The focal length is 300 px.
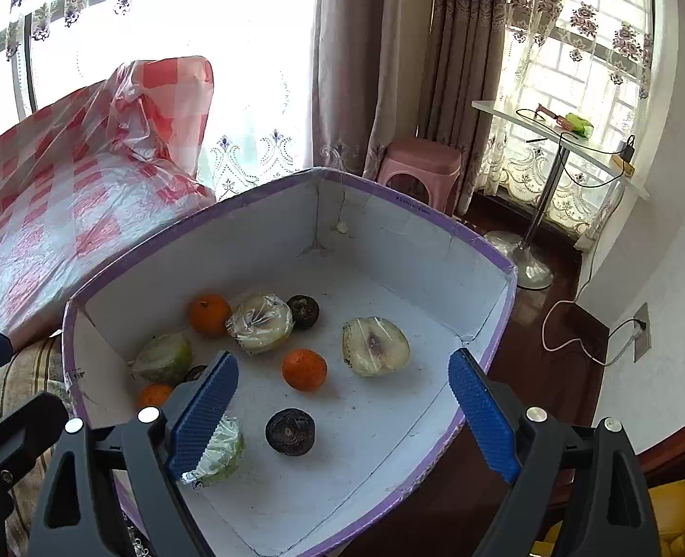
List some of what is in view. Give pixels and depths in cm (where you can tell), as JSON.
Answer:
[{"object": "red-and-white checked plastic cloth", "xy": [31, 226]}, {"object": "purple-rimmed white box", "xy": [391, 241], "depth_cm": 31.6}, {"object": "pink stool", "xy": [420, 169], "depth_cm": 98.9}, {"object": "small glass side table", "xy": [559, 135]}]

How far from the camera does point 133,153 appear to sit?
0.35 meters

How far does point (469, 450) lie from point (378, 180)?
1.02 metres

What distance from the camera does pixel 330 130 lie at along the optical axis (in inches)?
38.90

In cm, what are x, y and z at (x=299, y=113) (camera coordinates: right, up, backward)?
(-16.7, 63.1, -99.8)

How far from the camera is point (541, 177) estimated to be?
1.30 m

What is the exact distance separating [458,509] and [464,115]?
1528 mm

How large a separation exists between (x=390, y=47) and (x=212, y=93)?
67.1cm

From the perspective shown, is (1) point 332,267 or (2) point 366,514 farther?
(1) point 332,267

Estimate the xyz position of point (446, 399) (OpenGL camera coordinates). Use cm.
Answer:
(9.5, -11.1, -24.3)

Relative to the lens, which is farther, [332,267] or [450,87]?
[450,87]

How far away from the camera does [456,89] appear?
1.09m

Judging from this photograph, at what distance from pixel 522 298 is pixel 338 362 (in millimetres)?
1163

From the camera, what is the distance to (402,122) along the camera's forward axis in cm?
114.4

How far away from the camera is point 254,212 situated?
29.4cm

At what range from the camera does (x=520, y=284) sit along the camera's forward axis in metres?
1.18

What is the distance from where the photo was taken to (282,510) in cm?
17.5

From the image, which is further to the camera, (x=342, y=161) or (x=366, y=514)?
(x=342, y=161)
